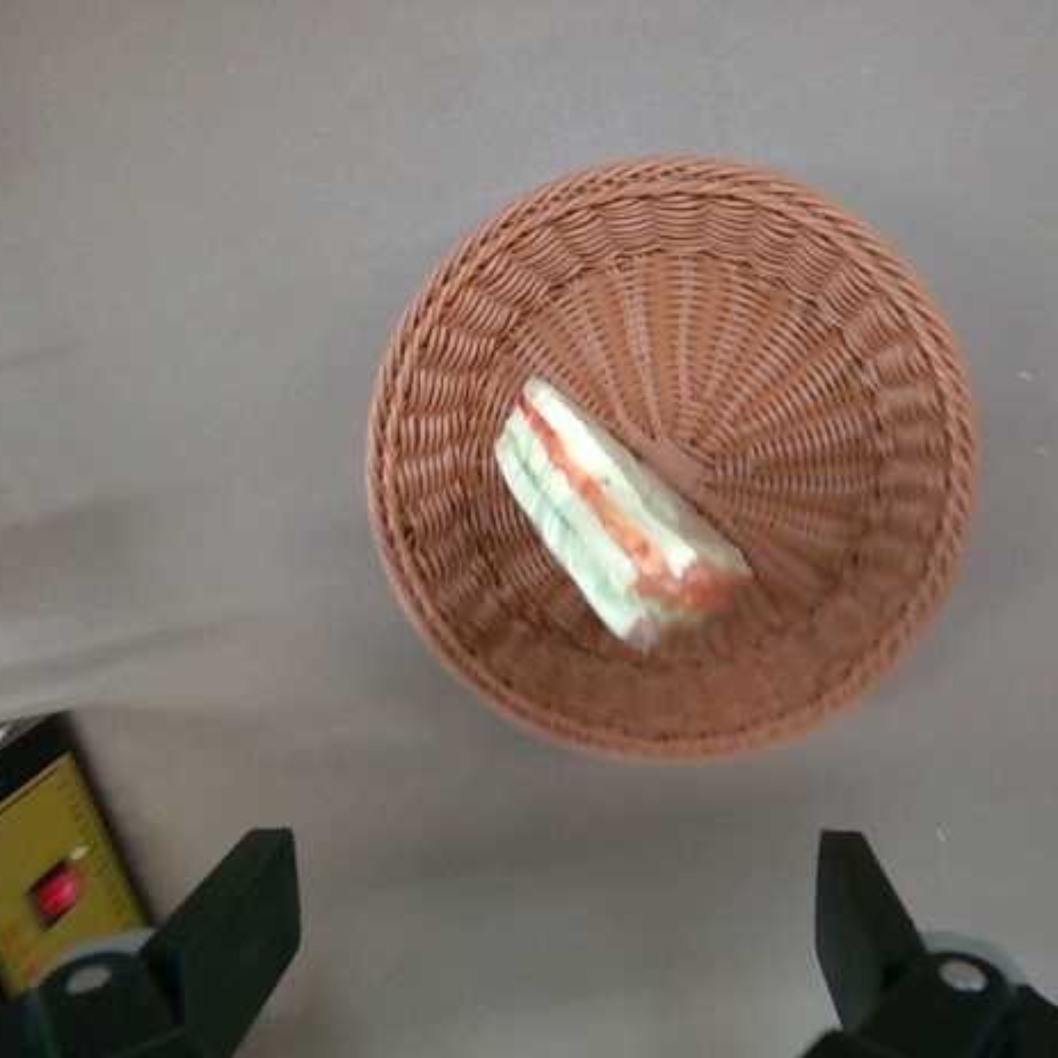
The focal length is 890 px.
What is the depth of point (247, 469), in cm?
48.1
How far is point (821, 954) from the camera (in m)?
0.14
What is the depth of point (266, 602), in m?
0.50
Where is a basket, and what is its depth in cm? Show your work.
Location: (876, 298)
Endpoints: (366, 459), (976, 459)
Span in pixels = 976 - 366 = 610 px
Actual span ~ 29.1 cm
Depth = focal length * actual span / span in pixels = 890 * 29.1 / 610 = 42.5 cm
